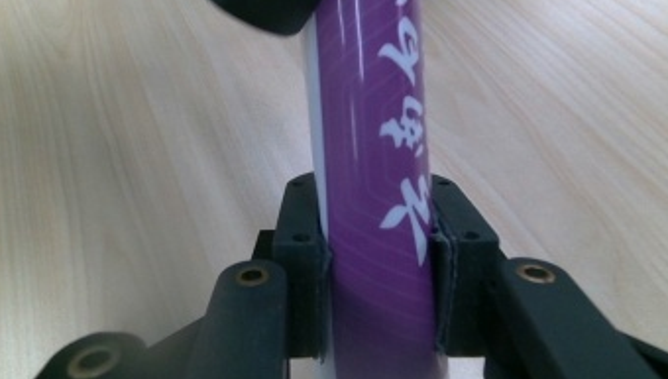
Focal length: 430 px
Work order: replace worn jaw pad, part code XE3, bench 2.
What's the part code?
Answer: Part code XE3
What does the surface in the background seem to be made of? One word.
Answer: Wood
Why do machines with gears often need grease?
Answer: Grease reduces friction and wear between the gear teeth.
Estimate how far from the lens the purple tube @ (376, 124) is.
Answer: 7.5 cm.
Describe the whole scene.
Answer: A black two-jawed gripper is closed around a glossy purple tube-like item with white writing on it. Behind it is a pale wood-grain surface, and part of a dark rounded object shows at the top edge.
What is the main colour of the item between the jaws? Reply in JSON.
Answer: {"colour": "purple"}
